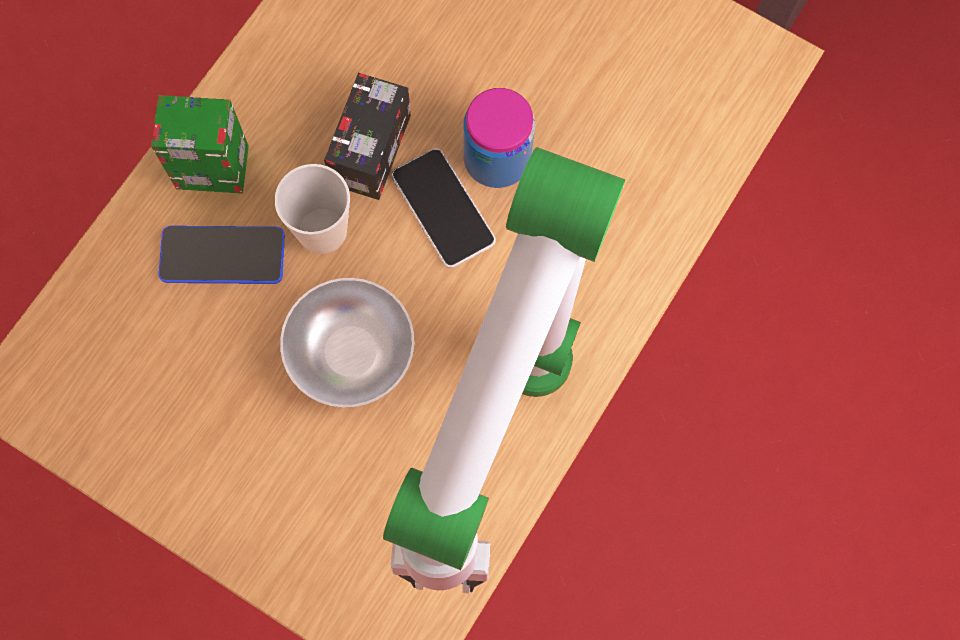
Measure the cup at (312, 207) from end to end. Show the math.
True span ≈ 10.6 cm
Edges: (312, 164), (312, 251)
Span in pixels = 251 - 164 = 87 px
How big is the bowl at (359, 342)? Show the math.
True span ≈ 15.8 cm
Edges: (280, 342), (413, 342)
Span in pixels = 413 - 280 = 133 px
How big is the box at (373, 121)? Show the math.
True span ≈ 13.7 cm
Edges: (349, 187), (388, 82)
Span in pixels = √((388 - 349)² + (187 - 82)²) = 112 px
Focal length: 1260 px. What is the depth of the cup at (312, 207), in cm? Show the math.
Distance = focal length · true span / span in pixels = 1260 · 10.6 / 87 = 153.5 cm
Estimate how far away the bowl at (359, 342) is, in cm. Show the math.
Distance = focal length · true span / span in pixels = 1260 · 15.8 / 133 = 149.7 cm
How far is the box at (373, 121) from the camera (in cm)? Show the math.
Distance = focal length · true span / span in pixels = 1260 · 13.7 / 112 = 154.1 cm
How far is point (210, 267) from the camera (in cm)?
155.5
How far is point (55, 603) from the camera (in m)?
2.338
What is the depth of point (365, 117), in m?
1.534
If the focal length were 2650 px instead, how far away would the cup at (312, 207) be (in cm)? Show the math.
Distance = focal length · true span / span in pixels = 2650 · 10.6 / 87 = 322.9 cm
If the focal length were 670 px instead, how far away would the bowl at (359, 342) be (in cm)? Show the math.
Distance = focal length · true span / span in pixels = 670 · 15.8 / 133 = 79.6 cm
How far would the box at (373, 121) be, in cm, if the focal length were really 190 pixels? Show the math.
Distance = focal length · true span / span in pixels = 190 · 13.7 / 112 = 23.2 cm
